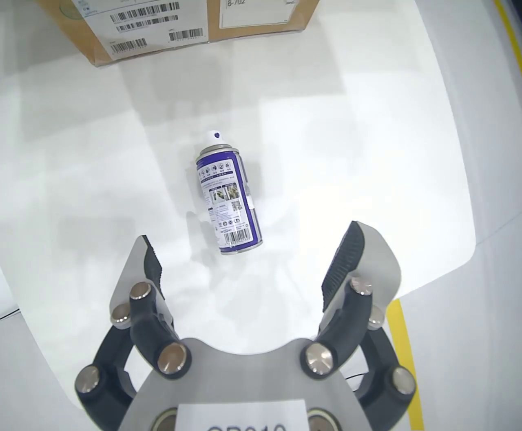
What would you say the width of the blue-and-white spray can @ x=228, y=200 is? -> 41 mm or so.
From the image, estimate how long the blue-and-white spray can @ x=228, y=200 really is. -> Maybe 98 mm.
